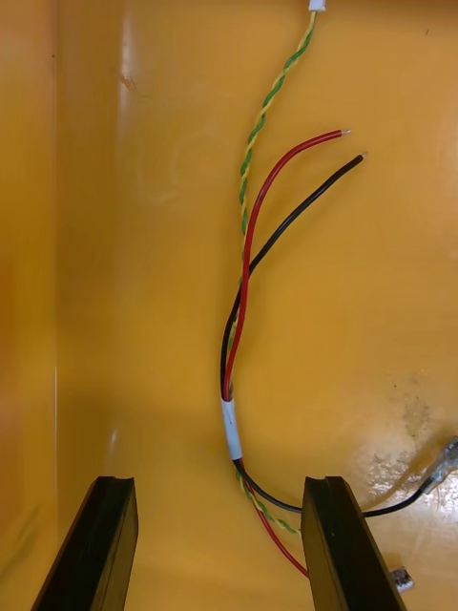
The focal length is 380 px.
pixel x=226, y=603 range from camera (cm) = 16.5
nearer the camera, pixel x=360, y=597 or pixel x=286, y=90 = pixel x=360, y=597
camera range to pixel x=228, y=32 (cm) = 10.4
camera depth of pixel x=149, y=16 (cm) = 10.5
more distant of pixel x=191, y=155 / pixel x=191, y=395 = pixel x=191, y=395
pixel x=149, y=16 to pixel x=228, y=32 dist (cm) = 2.3
